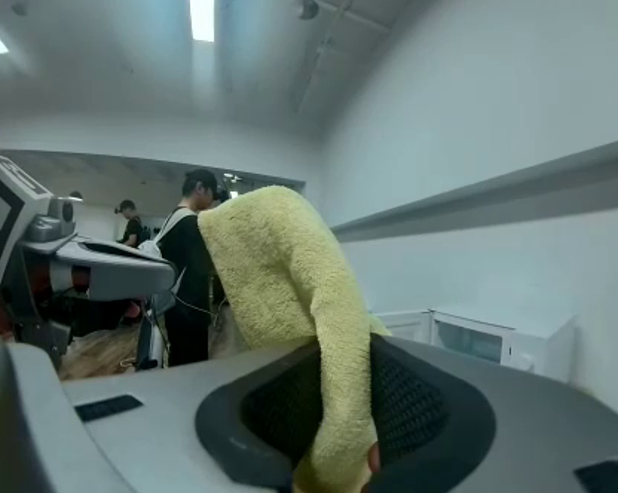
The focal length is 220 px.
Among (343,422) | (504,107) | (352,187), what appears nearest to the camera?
(343,422)

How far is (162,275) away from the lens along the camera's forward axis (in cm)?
18.8

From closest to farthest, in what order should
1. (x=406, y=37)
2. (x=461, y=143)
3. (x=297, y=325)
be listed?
(x=297, y=325)
(x=461, y=143)
(x=406, y=37)

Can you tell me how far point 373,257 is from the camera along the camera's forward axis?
5.747ft

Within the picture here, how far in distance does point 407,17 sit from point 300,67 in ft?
4.45

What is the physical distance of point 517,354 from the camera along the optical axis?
395mm

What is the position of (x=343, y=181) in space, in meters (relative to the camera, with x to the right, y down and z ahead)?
(0.323, -0.612, 2.045)

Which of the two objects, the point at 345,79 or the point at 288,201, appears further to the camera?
the point at 345,79

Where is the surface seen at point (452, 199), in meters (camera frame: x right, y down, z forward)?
(0.720, -0.228, 0.969)

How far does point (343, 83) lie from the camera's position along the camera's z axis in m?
2.16

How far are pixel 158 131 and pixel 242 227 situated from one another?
3.31 meters

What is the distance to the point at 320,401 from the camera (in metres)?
0.10

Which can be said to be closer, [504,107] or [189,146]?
[504,107]

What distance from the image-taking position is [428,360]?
0.07 meters

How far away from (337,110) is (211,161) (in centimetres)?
165.3

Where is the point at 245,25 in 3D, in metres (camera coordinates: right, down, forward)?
(-0.697, -2.041, 1.551)

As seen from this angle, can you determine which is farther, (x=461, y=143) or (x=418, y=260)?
(x=418, y=260)

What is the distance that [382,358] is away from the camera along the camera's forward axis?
8.8 centimetres

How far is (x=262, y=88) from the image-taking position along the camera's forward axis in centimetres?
250.0

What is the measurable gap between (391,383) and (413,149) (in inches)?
50.74

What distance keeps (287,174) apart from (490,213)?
2427 mm

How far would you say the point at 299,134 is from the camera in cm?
282.9

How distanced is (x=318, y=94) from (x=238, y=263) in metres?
2.94
